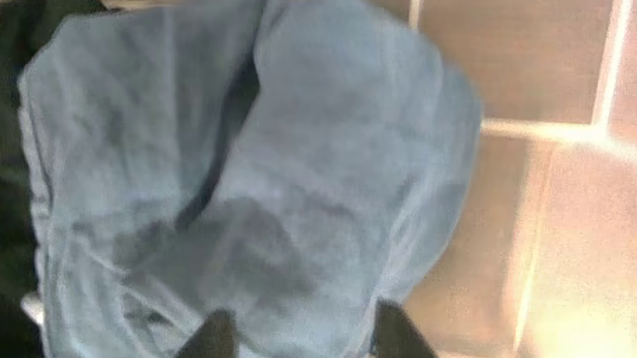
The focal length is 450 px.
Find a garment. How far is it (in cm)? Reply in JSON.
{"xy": [252, 121], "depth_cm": 14.7}
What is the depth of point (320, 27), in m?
0.144
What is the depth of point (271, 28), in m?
0.156
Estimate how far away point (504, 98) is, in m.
0.183
